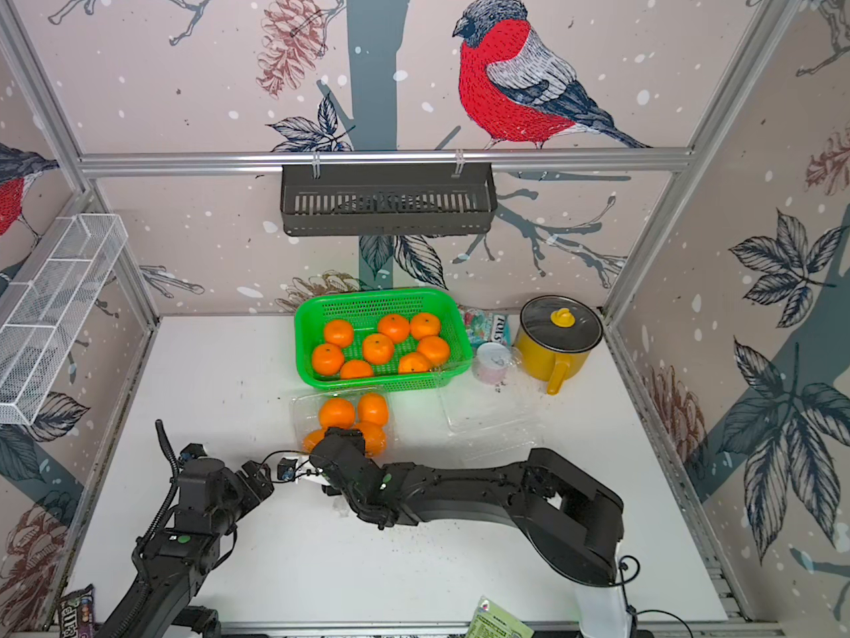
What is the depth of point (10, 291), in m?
0.77
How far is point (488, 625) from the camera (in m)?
0.78
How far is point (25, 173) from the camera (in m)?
0.83
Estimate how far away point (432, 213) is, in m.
1.06
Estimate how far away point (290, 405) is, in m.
0.97
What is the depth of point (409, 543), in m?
0.87
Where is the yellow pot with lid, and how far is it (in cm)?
(557, 333), 102.6 cm
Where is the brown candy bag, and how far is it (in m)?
(77, 609), 0.787 m
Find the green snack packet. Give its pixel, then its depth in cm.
(486, 325), 116.0 cm
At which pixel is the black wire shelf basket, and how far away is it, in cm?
(322, 200), 107.8 cm
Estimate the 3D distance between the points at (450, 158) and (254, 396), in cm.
64.0
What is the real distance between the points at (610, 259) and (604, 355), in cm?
23.1
